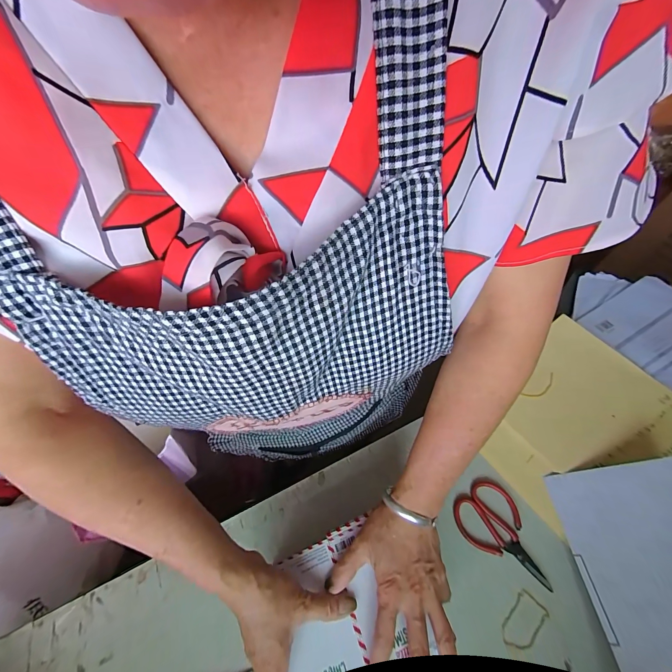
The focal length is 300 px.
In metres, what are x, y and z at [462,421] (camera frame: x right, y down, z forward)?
(0.112, 0.075, 0.267)

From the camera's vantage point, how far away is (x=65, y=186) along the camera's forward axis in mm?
104

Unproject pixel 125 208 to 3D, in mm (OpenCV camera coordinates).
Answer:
(-77, -46, 110)

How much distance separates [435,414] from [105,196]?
0.909 feet

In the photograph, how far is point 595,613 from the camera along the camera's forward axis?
1.094 feet

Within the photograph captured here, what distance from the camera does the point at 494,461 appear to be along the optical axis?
431 mm

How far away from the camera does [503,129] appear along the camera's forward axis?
0.123m

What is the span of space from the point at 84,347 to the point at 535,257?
245 mm

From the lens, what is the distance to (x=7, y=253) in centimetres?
11.3

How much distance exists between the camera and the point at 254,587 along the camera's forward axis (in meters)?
0.257

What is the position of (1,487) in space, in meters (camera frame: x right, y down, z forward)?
(-0.977, 0.442, 0.881)

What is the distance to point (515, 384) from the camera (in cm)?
24.3

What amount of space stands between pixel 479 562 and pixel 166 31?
20.82 inches

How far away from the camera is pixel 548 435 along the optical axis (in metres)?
0.429

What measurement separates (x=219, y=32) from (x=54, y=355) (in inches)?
5.84

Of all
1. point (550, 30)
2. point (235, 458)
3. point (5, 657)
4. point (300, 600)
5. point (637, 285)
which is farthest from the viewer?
point (235, 458)

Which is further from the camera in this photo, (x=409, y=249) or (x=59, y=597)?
(x=59, y=597)

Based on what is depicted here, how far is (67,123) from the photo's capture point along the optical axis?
97 mm

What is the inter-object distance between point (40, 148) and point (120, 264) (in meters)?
0.041

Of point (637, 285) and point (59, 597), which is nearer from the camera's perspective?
point (637, 285)

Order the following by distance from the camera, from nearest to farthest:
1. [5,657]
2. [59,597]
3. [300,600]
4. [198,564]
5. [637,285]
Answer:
[198,564] → [300,600] → [5,657] → [637,285] → [59,597]

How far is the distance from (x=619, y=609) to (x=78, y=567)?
1026mm
